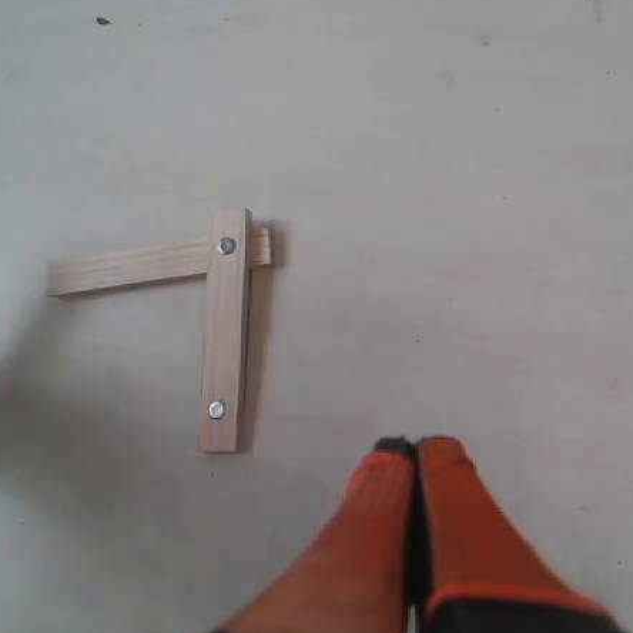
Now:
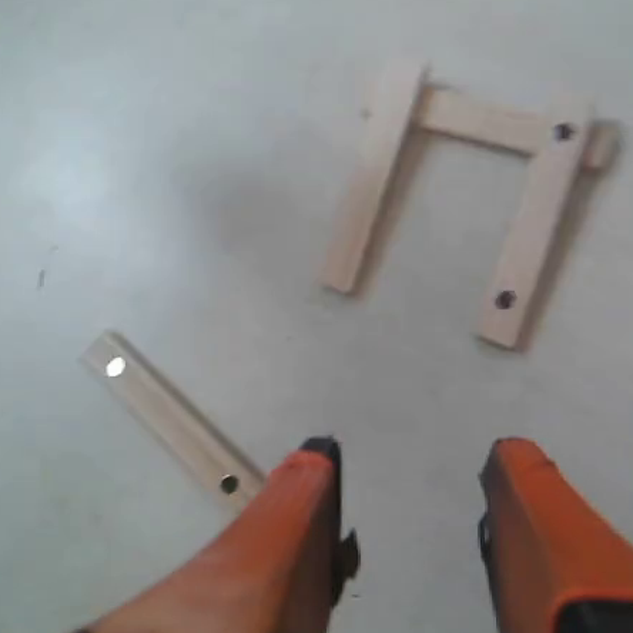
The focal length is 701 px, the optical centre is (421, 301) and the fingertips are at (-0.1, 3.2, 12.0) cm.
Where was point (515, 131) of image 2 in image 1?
[190, 259]
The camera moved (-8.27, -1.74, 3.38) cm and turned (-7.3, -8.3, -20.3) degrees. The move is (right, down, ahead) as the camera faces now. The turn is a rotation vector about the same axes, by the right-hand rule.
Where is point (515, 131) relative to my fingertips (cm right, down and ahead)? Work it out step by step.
Match in image 1: (190, 259)
Lens distortion: small
Corrected for the turn = (190, 259) rotated by (7.3, 8.3, 20.3) degrees = (336, 113)
Disparity in x = 336 - 515 = -179 px
Pixels from centre = 336 - 421 = -85 px
Depth = (focal length · move right - pixels from centre · move ahead) / disparity = (701 · (-8.27) - (-85) · 3.38) / (-179) = (-5797.27 - (-287.3)) / (-179) = -5509.97 / (-179) = 30.8 cm
Right of the camera = (x - centre x) · depth / focal length = (515 - 421) · 30.8 / 701 = 4.1 cm
Down from the camera = (y - centre y) · depth / focal length = (131 - 301) · 30.8 / 701 = -7.5 cm
From the fingertips = (right, down, depth) - fingertips = (4.1, -7.5, 30.8) - (-0.1, 3.2, 12.0) = (4.2, -10.7, 18.8) cm
If I closed now, would that point be between the fingertips? no
